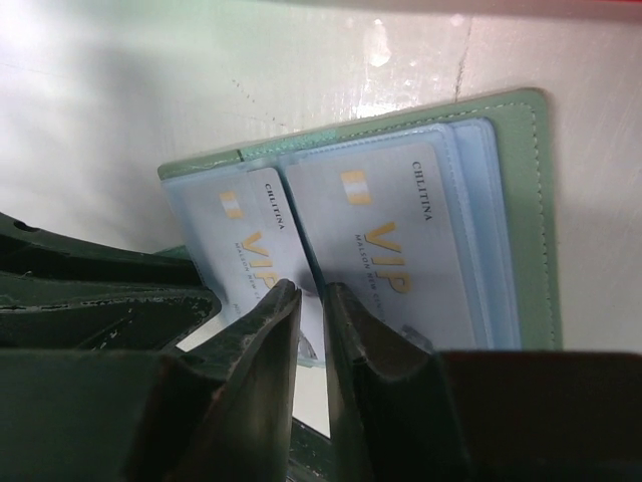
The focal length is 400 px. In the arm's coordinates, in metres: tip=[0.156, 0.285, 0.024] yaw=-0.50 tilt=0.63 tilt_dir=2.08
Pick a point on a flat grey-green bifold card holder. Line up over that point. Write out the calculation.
Flat grey-green bifold card holder: pixel (529, 222)
Going straight down, the gripper lands at: (319, 279)
Gap right in the image ≈ 0.064 m
Gap up in the image ≈ 0.041 m
Image right, in the arm's axes = (cos(yaw), sin(yaw)) = (cos(-0.50), sin(-0.50)) = (0.878, -0.479)
Image up, in the arm's axes = (-sin(yaw), cos(yaw)) = (0.479, 0.878)
Move = gap right · image right + gap up · image up = 0.064 · (0.878, -0.479) + 0.041 · (0.479, 0.878) = (0.076, 0.005) m
New position = tip + move = (0.156, 0.285) + (0.076, 0.005) = (0.232, 0.290) m
Distance to move = √(0.076² + 0.005²) = 0.076 m
Lined up to begin with (within 0.02 m)? 0.076 ≥ 0.02, so no
